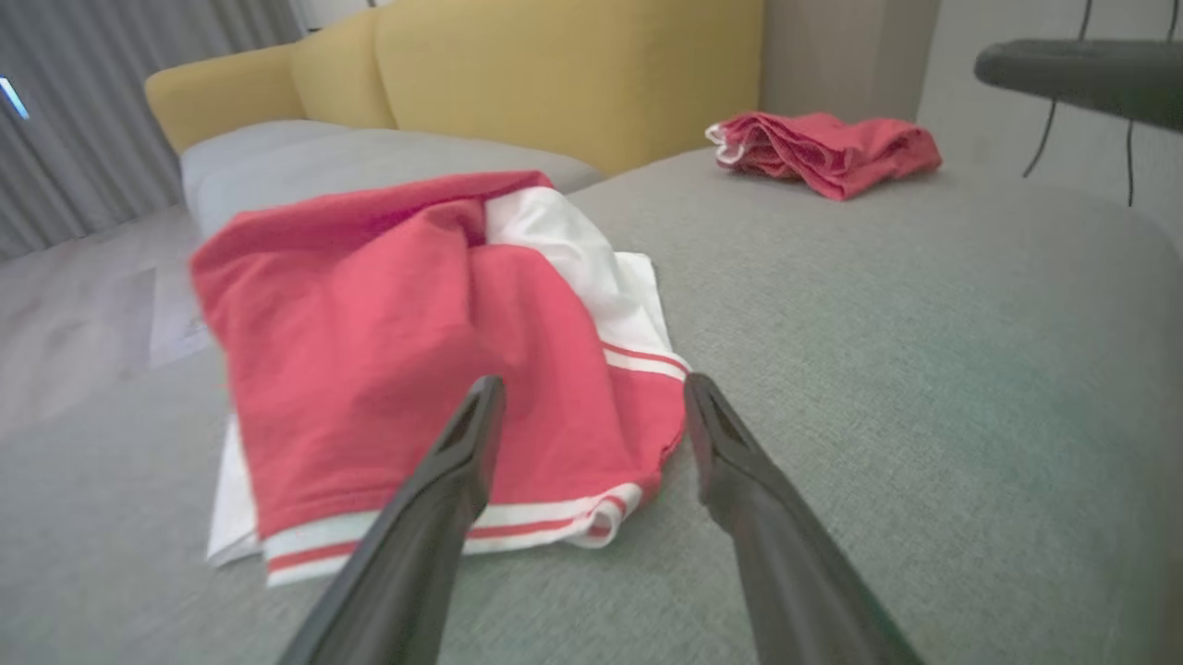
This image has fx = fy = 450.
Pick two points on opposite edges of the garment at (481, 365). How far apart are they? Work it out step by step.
Real size ≈ 16.6 cm
Edges: (230, 395), (669, 344)
Size in the image = √((669 - 230)² + (395 - 344)²) = 442 px
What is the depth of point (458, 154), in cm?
78.4
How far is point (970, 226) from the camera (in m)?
0.31
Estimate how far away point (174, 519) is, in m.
0.17
